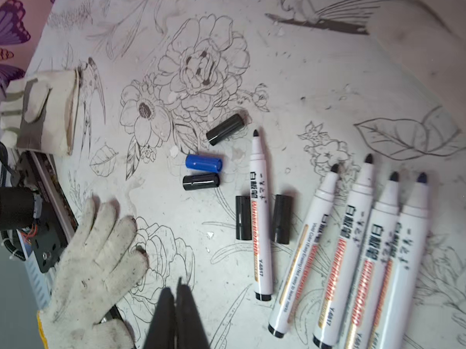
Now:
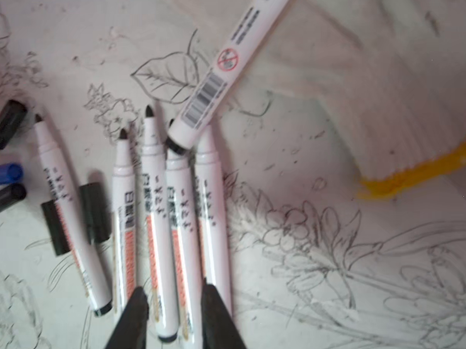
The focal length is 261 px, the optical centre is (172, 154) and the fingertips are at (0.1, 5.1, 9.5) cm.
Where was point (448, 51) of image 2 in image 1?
out of view
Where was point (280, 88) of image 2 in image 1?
out of view
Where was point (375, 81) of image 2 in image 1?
out of view
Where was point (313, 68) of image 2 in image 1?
out of view
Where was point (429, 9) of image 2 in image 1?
out of view
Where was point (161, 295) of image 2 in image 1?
[334, 307]
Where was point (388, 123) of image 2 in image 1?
out of view
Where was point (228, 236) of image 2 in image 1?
[416, 286]
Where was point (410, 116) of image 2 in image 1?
out of view
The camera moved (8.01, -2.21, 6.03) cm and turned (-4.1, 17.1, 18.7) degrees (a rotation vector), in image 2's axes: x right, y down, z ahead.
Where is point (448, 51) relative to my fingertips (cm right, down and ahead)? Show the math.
In image 1: out of view, so can't triangulate
Depth by eye: about 9.8 cm
Right of the camera: about 10.4 cm
Down from the camera: about -3.6 cm
From the fingertips = (right, down, depth) - fingertips = (10.4, -3.6, 9.8) - (0.1, 5.1, 9.5) = (10.3, -8.7, 0.3) cm
Between the fingers? no
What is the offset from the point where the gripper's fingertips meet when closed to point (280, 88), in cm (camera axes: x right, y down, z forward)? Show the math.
In image 1: out of view, so can't triangulate
Depth by eye: about 12.1 cm
Right of the camera: about 5.0 cm
Down from the camera: about -2.9 cm
From the fingertips = (right, down, depth) - fingertips = (5.0, -2.9, 12.1) - (0.1, 5.1, 9.5) = (4.9, -8.0, 2.6) cm
Between the fingers? no
